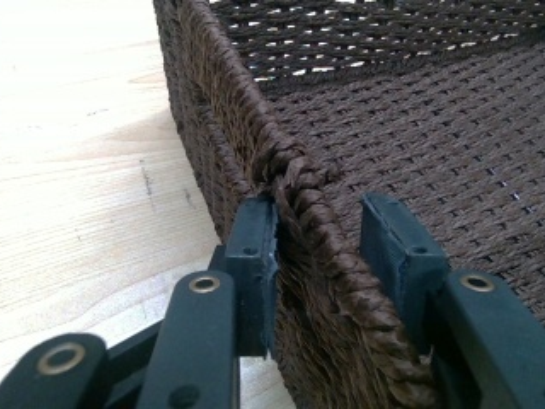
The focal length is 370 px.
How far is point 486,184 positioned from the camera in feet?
0.769

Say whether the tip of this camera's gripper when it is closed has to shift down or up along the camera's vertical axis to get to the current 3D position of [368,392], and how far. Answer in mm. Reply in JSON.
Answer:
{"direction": "down", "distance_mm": 30}

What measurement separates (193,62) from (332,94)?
0.427 ft

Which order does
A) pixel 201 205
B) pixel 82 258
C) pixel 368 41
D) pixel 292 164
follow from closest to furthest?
pixel 292 164
pixel 82 258
pixel 201 205
pixel 368 41

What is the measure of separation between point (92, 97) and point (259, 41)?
0.128 m

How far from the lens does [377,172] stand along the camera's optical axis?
23.3 cm

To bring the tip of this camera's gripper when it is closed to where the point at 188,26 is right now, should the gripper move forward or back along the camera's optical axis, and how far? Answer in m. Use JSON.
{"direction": "forward", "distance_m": 0.049}

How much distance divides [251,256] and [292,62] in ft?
0.714

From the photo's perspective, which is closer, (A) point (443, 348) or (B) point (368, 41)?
(A) point (443, 348)

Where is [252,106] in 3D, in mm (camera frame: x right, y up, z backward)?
(-5, 27, -101)

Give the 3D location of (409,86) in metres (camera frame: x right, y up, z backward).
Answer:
(0.107, 0.092, -0.284)

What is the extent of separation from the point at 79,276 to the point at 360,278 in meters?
0.171

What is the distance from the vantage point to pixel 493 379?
0.050 meters

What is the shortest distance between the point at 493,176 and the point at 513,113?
2.97 inches

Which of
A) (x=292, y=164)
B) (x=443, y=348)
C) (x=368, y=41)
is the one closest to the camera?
(x=443, y=348)

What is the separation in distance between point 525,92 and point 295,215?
0.302 metres

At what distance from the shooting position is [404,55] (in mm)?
295

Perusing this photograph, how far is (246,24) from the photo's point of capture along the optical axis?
23.1 cm

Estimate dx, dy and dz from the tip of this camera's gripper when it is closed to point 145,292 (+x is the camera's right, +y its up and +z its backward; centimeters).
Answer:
(-7.7, -3.7, -7.8)

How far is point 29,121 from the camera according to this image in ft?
0.827

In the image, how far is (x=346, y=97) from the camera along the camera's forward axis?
270 millimetres

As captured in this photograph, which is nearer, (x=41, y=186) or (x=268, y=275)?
(x=268, y=275)

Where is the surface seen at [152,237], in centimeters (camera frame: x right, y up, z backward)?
(-6.7, -1.9, -20.9)

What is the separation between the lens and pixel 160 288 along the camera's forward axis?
0.632 feet

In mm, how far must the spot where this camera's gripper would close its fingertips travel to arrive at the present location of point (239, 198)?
34

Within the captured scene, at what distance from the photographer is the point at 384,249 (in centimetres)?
8.5

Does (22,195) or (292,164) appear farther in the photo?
(22,195)
